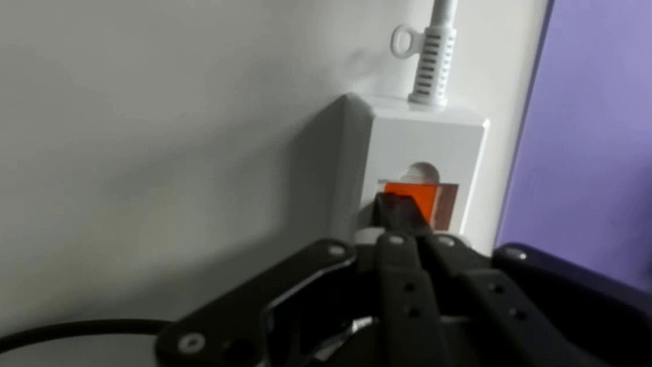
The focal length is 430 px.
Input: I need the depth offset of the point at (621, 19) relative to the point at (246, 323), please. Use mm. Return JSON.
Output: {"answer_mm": 101}
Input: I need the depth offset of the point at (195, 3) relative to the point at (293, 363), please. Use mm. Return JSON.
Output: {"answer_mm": 62}
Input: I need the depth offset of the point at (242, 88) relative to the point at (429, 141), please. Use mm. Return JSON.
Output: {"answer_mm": 24}
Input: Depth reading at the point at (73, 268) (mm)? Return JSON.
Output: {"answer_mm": 203}
